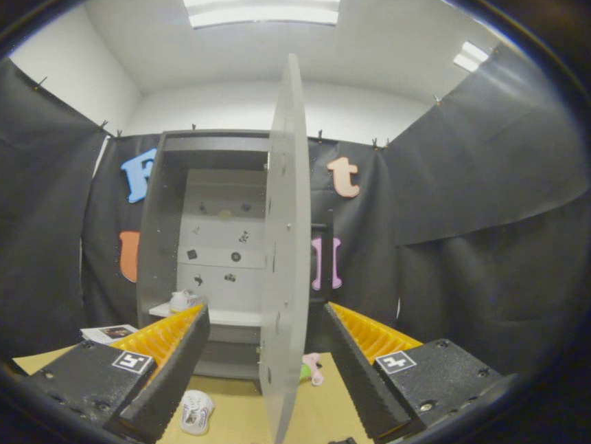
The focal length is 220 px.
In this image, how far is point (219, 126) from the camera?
1357 mm

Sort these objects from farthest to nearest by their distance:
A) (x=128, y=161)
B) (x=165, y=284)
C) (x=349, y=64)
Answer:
(x=349, y=64) > (x=128, y=161) > (x=165, y=284)

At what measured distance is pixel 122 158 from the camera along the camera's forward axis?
99.6cm

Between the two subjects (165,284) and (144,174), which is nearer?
(165,284)

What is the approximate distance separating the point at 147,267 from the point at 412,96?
101.30 inches

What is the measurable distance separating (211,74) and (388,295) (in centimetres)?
240.0

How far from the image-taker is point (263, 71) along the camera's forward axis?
1.50 metres

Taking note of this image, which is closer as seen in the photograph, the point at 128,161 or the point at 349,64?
the point at 128,161

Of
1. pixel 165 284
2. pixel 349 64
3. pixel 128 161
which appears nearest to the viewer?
pixel 165 284

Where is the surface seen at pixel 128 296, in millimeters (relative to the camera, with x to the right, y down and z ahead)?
(-838, 452, 827)

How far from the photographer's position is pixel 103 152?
3.066ft

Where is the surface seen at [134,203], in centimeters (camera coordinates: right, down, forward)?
(-87.8, -11.6, 97.6)

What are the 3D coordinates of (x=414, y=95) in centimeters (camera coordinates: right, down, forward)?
(129.8, -144.0, 163.0)

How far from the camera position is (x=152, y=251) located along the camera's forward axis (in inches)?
22.22

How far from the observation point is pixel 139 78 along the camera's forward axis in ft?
4.07

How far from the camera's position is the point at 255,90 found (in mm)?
1533

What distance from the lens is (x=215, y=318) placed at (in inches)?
23.37

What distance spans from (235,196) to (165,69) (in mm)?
1764

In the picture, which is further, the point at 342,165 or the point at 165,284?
the point at 342,165

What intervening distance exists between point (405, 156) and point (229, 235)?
105.5cm

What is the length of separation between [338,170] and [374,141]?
1.249ft

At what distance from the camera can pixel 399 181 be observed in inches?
45.80

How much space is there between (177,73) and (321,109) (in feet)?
4.56
